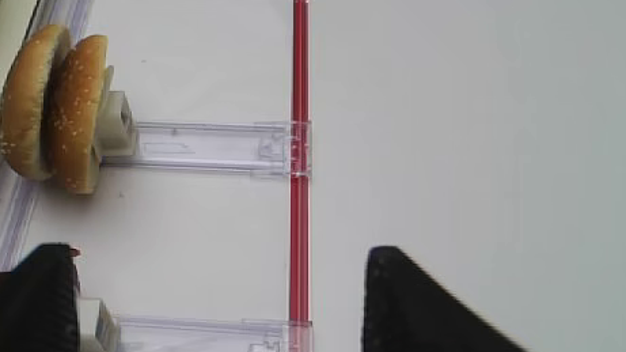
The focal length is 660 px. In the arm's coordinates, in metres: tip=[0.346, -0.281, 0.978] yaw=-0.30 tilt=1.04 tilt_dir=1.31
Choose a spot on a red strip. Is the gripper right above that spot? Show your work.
Red strip: at (300, 245)
Where the gripper would land: below the image
Gap right in the image ≈ 0.030 m
Gap up in the image ≈ 0.113 m
Image right, in the arm's axes = (cos(yaw), sin(yaw)) = (cos(-0.30), sin(-0.30)) = (0.955, -0.296)
Image up, in the arm's axes = (-sin(yaw), cos(yaw)) = (0.296, 0.955)
Move = gap right * image right + gap up * image up = 0.030 * (0.955, -0.296) + 0.113 * (0.296, 0.955) = (0.062, 0.099) m
Goal = tip + move = (0.346, -0.281) + (0.062, 0.099) = (0.408, -0.182) m
Length of the move = sqrt(0.062^2 + 0.099^2) = 0.117 m
Lined up (within 0.02 m)? 0.117 >= 0.02, so no
